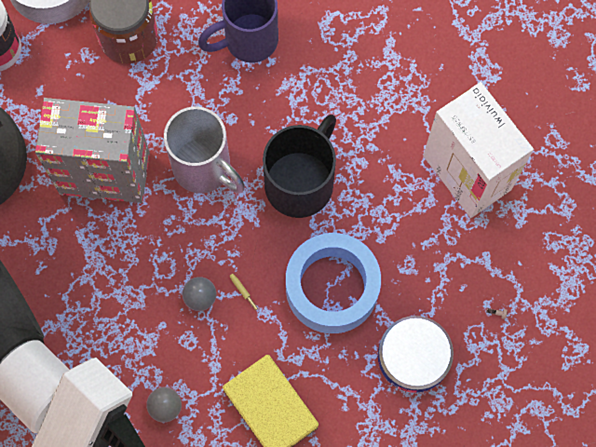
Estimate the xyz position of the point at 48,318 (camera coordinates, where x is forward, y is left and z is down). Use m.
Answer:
(1.616, 0.292, 0.112)

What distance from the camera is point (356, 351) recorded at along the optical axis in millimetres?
1607

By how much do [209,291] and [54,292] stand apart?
0.618ft

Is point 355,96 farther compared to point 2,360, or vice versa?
point 355,96

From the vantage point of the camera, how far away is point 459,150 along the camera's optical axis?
1.524 m

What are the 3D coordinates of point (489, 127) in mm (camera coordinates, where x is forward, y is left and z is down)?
(1508, -209, -105)

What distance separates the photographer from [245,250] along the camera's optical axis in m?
1.638

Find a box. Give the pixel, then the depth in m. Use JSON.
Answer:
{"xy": [476, 149], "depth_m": 1.502}

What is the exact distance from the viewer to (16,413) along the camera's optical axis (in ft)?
4.729

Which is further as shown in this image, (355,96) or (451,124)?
(355,96)

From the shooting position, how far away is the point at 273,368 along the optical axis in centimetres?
157.5

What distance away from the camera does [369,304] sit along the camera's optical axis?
157.3 cm

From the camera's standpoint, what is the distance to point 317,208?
5.342 ft

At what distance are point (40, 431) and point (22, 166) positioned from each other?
1.161ft

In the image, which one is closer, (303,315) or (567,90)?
(303,315)

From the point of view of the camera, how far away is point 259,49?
1662 millimetres

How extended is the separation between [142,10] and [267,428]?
1.651 ft

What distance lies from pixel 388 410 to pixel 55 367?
15.45 inches
